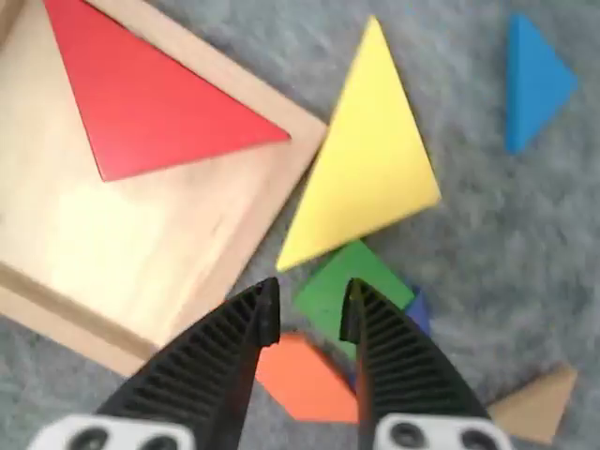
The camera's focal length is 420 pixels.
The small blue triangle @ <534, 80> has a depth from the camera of 15.5cm.
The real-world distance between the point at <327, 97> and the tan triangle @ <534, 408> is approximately 15.5cm.
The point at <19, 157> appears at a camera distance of 15.4cm.
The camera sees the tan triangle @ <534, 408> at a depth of 17.9cm.
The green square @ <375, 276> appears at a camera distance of 16.5cm.
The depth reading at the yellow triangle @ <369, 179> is 15.7cm.
